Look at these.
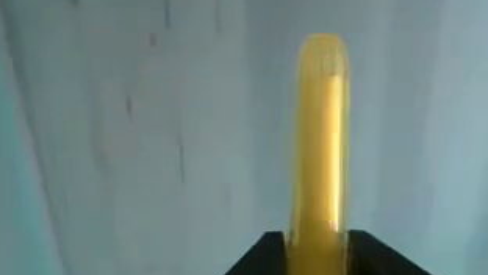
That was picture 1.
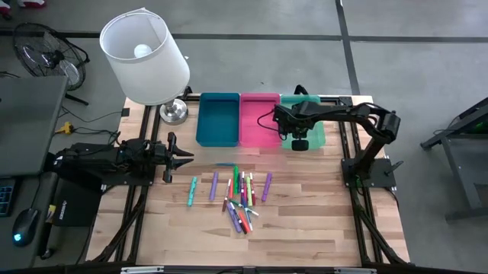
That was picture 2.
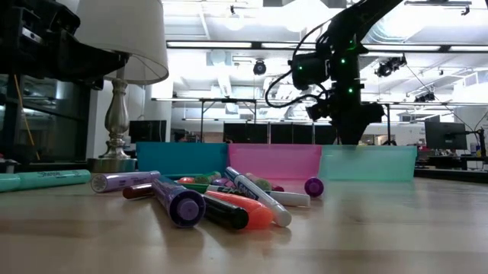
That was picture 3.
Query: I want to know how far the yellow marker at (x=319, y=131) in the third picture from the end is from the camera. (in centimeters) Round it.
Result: approx. 9 cm
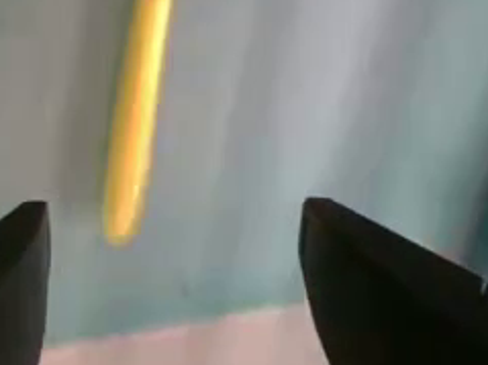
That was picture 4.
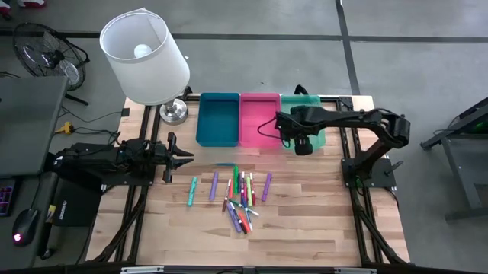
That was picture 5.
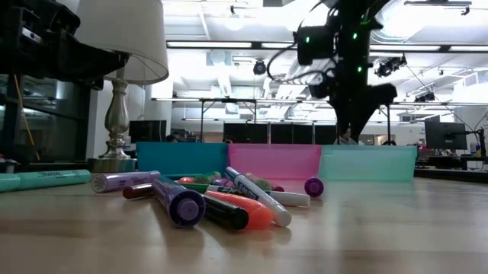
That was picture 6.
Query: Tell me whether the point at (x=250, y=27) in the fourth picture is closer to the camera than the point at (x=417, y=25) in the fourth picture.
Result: yes
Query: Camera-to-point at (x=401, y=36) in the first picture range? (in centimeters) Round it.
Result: approx. 15 cm
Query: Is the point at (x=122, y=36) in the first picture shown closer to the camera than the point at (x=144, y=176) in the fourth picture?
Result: yes
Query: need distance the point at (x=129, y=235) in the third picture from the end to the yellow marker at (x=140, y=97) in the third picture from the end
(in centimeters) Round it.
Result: approx. 5 cm
